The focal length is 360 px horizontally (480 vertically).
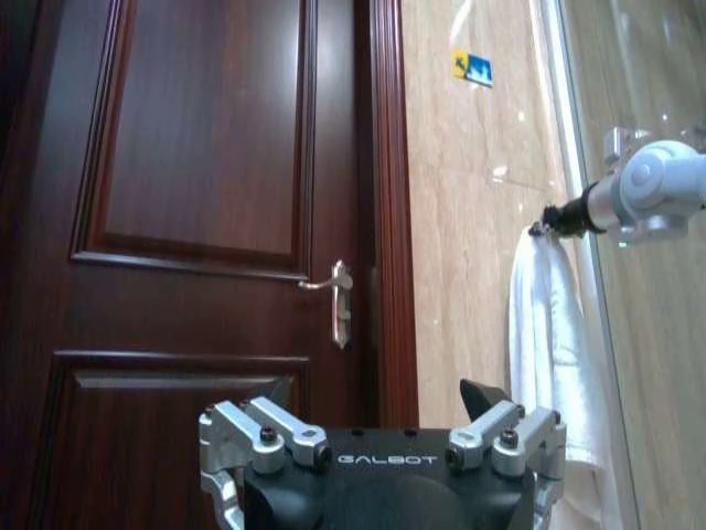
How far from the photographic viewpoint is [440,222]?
2.618ft

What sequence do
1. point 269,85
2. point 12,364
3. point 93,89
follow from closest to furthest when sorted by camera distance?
point 12,364
point 93,89
point 269,85

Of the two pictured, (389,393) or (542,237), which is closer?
(389,393)

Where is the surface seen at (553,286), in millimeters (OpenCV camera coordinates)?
(376, 27, 707)

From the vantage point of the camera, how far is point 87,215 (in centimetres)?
64.2

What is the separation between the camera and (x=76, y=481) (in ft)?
1.843

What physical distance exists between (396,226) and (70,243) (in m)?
0.596

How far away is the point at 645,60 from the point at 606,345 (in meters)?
0.887

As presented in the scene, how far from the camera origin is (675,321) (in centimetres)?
94.7

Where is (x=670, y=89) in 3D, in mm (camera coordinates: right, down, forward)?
(1072, -465, 1257)

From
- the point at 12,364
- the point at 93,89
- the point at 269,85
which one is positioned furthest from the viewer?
the point at 269,85

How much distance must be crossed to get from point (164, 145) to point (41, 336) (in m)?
0.328

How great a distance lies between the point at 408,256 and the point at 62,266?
0.623m

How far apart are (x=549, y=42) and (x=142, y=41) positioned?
3.503 feet

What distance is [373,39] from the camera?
2.805 feet

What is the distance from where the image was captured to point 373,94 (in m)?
0.823

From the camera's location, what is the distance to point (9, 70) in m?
0.635

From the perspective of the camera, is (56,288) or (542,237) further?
(542,237)

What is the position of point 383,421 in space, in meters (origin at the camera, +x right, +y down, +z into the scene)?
(0.040, 0.210, 0.661)

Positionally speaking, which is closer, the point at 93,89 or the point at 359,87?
the point at 93,89

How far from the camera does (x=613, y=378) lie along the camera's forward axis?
2.681 feet

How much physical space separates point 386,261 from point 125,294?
1.584 feet

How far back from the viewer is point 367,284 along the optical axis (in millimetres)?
761
